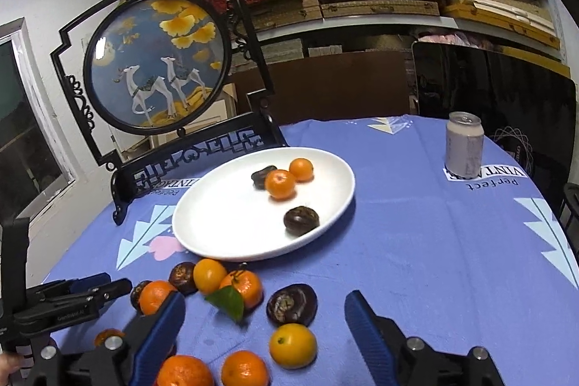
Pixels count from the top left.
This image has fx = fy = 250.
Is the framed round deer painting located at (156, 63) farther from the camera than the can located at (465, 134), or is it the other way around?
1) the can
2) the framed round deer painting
2)
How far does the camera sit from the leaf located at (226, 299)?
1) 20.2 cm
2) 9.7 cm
1)
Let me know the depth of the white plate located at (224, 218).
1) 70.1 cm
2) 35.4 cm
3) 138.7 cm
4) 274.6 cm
2)
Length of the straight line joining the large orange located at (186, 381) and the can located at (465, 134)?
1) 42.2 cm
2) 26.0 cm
1)
